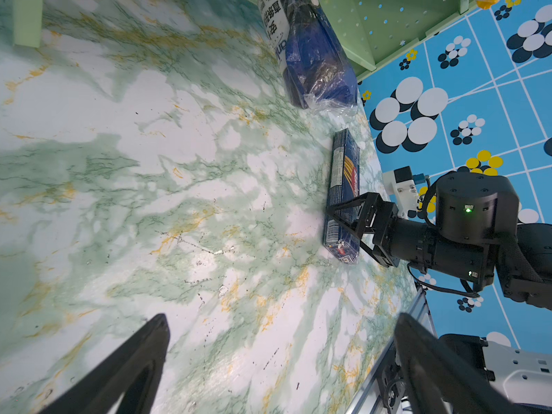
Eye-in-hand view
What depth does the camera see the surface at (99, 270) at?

17.2 cm

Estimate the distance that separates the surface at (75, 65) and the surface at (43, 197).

10.7 cm

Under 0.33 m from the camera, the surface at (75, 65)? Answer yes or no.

Yes

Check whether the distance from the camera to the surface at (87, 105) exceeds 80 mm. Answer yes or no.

Yes

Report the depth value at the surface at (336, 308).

38.1 cm

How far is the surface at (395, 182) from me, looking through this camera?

37.9 cm

